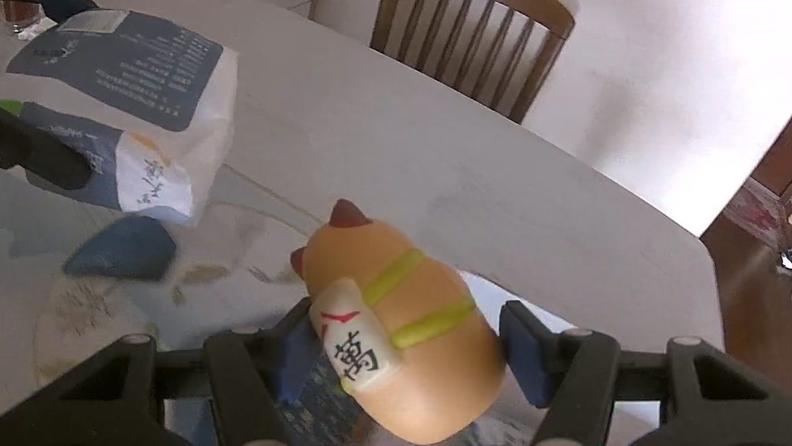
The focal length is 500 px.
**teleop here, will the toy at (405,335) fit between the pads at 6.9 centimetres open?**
yes

